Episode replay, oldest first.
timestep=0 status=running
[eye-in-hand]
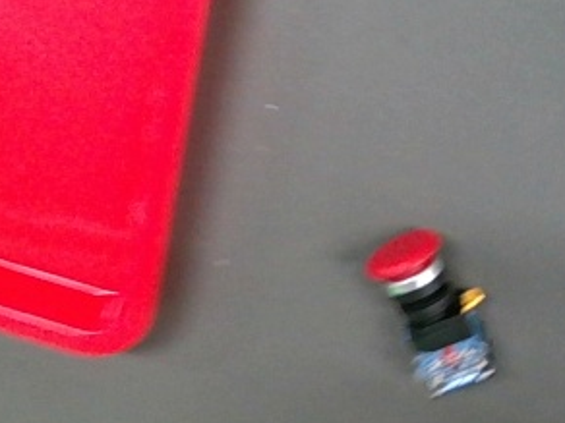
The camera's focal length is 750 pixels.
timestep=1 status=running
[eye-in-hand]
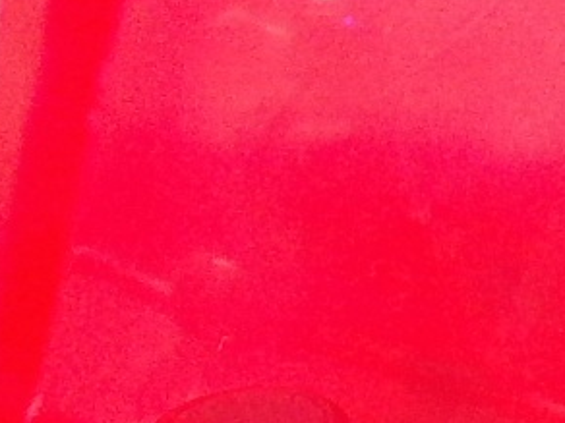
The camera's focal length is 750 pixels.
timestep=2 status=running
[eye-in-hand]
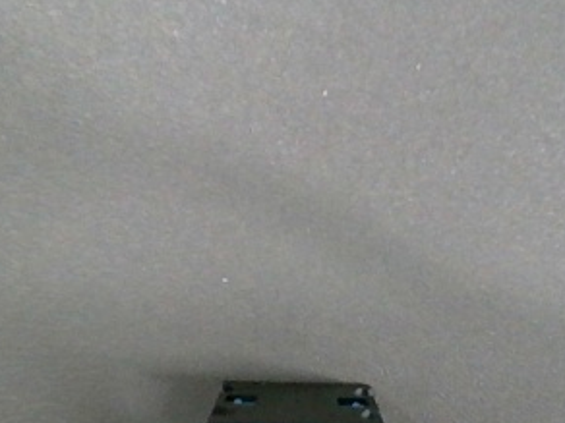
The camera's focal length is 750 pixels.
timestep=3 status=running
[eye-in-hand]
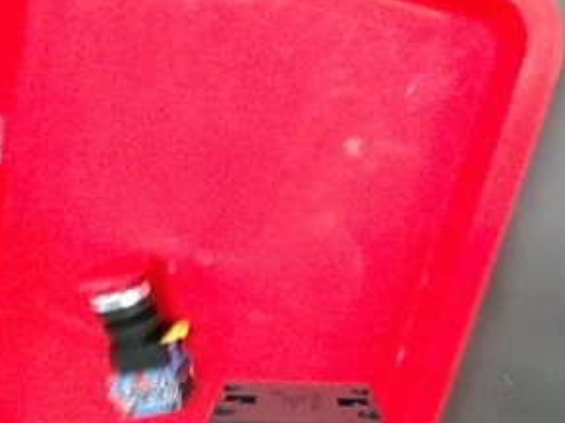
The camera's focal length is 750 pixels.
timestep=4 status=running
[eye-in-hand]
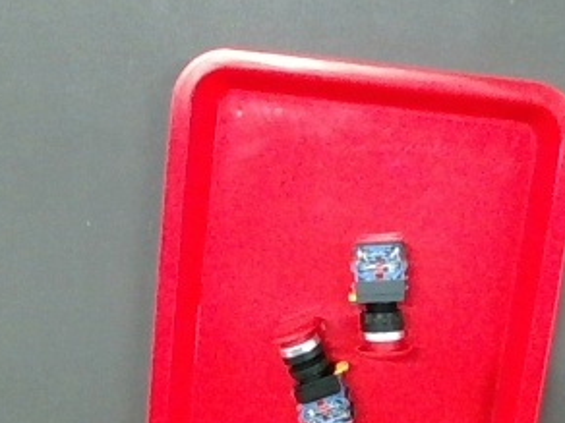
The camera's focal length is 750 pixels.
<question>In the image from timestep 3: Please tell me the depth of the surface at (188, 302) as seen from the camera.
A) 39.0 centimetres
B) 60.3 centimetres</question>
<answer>A</answer>
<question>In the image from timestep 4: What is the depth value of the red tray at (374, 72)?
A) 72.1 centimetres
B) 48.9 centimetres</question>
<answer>B</answer>
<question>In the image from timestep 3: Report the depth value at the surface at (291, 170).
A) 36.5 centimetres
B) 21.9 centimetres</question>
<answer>A</answer>
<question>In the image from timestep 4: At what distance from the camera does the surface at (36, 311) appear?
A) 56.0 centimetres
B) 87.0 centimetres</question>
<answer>A</answer>
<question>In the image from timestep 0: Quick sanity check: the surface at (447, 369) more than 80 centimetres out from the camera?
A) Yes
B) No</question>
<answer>B</answer>
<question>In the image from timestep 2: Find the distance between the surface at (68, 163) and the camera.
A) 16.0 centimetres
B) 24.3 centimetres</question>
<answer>A</answer>
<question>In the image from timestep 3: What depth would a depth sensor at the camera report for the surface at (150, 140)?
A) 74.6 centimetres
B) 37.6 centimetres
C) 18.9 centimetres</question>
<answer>B</answer>
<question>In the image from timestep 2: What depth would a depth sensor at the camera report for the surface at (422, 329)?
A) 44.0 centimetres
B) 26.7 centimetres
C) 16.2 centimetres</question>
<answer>C</answer>
